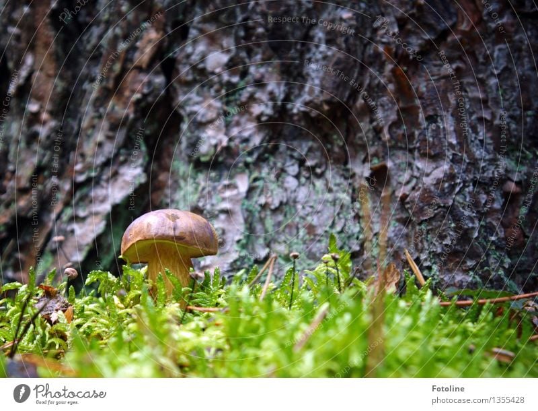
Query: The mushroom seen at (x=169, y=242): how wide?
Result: About 6.0 centimeters, judging by the image.
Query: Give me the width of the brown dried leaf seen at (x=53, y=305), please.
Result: Looks like 1.7 centimeters.
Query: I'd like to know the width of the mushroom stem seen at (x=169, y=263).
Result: I'd say 2.7 centimeters.
